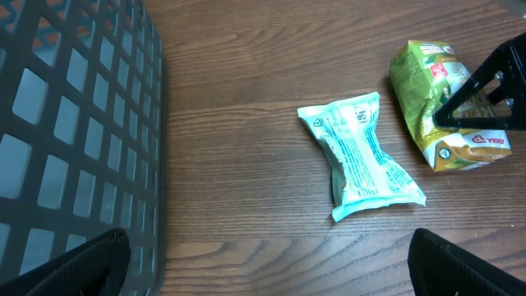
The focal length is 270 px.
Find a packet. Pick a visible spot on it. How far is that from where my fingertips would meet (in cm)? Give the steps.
Where the fingertips would meet: at (261, 243), depth: about 9.5 cm
Packet: at (373, 184), depth: about 23.5 cm
Forward = object depth - fingertip depth = 23.5 - 9.5 = 14.0 cm
Right of the fingertips: about 9.7 cm
Down from the fingertips: about -0.2 cm
Total distance = sqrt(forward^2 + right^2 + down^2) = sqrt(14.0^2 + 9.7^2 + (-0.2)^2) = 17.0 cm
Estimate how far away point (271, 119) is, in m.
0.317
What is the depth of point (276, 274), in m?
0.251
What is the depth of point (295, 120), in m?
0.312
